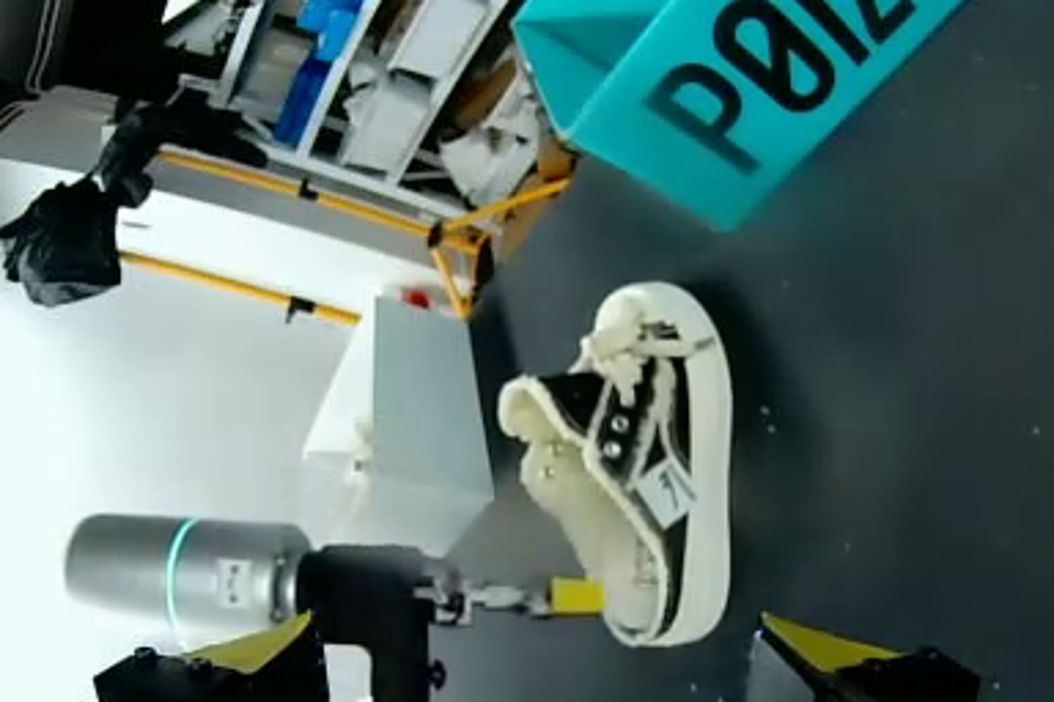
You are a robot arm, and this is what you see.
**Before I do anything, I need to know how wide the sneaker @ [627, 434] is. Use cm.**
13.1cm.

**How long is the sneaker @ [627, 434] physically in cm?**
21.0cm.

**depth of the teal shoebox @ [736, 47]
Use cm.**
28.0cm.

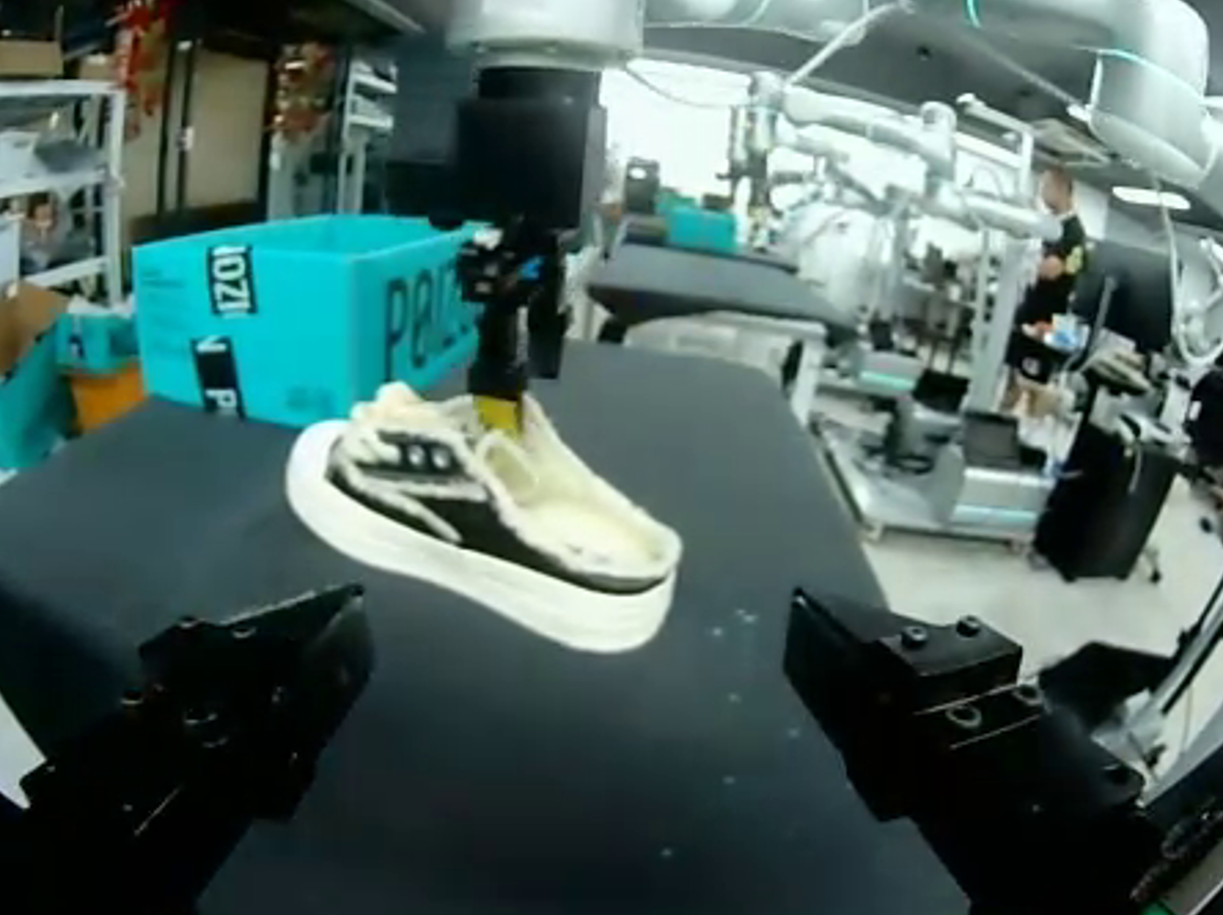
**Before I do anything, I need to know how wide the shoe @ [446, 501] is. Use cm.**
11.4cm.

**depth of the shoe @ [446, 501]
Use cm.**
29.0cm.

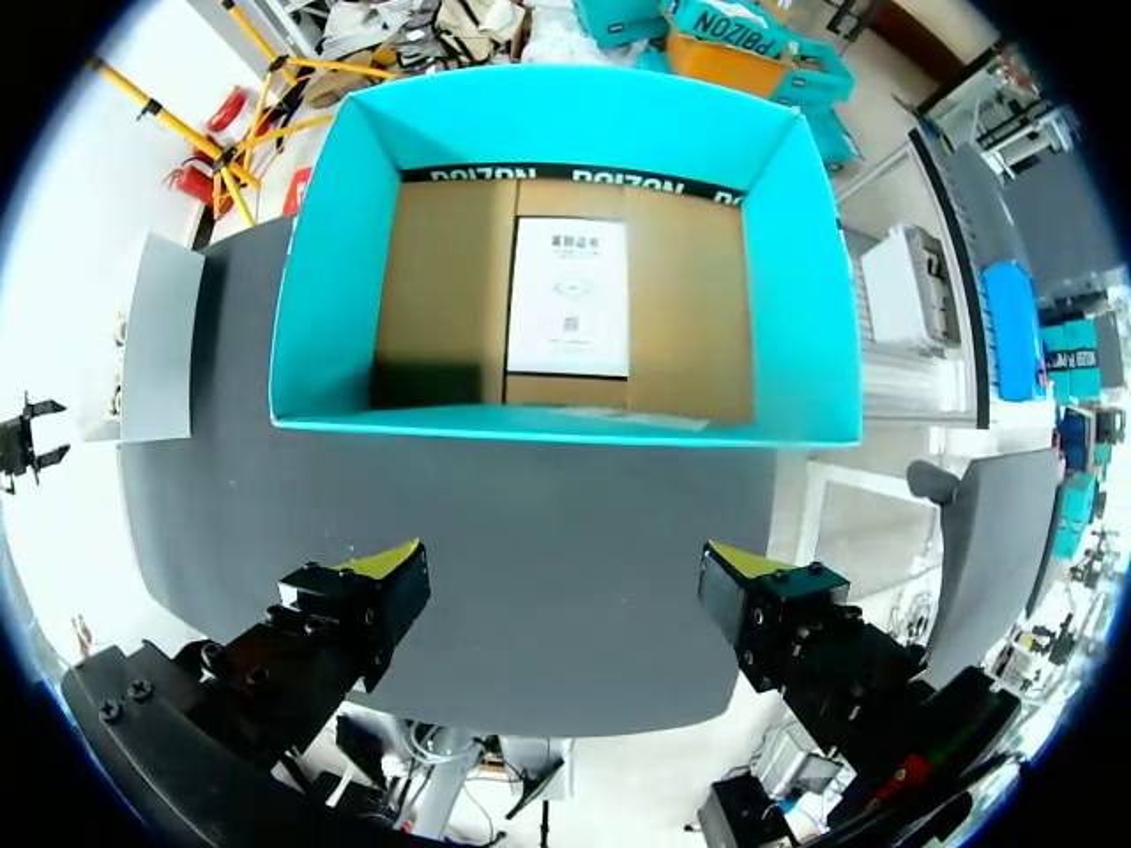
**Before I do anything, I need to know how wide the white paper @ [571, 260] is. Use cm.**
11.1cm.

**depth of the white paper @ [571, 260]
Use cm.**
34.4cm.

